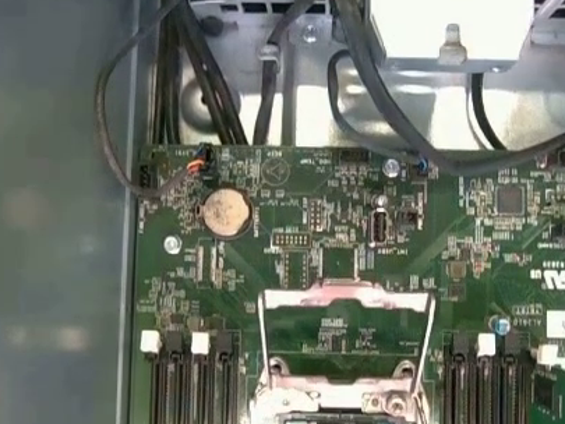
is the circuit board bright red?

no, it's green

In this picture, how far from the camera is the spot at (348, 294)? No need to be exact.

23 centimeters

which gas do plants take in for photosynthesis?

carbon dioxide

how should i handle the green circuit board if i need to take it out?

cut the power, ground yourself, and hold it by the edges without touching the contacts.

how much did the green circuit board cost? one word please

unknown

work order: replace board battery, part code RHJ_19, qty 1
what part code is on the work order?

RHJ_19

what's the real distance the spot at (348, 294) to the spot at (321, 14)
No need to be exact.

13 centimeters

